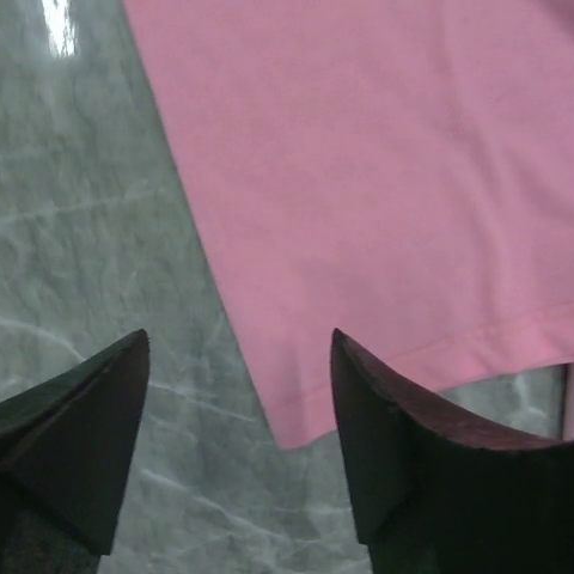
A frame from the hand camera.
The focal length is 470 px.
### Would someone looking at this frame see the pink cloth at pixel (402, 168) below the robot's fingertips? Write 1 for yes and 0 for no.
0

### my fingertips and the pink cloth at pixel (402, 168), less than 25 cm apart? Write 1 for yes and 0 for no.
1

